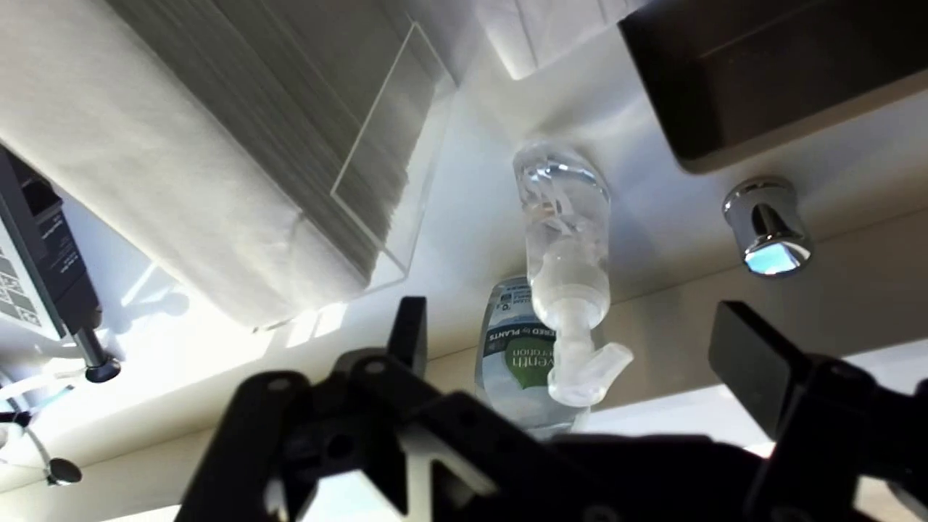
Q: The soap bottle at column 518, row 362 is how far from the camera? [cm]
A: 38.6 centimeters
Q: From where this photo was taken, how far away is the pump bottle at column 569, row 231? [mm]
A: 316 millimeters
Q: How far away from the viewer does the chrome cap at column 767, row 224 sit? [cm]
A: 34.3 centimeters
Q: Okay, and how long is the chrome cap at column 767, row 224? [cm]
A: 6.9 centimeters
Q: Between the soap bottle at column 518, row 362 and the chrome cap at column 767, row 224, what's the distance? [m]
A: 0.189 meters
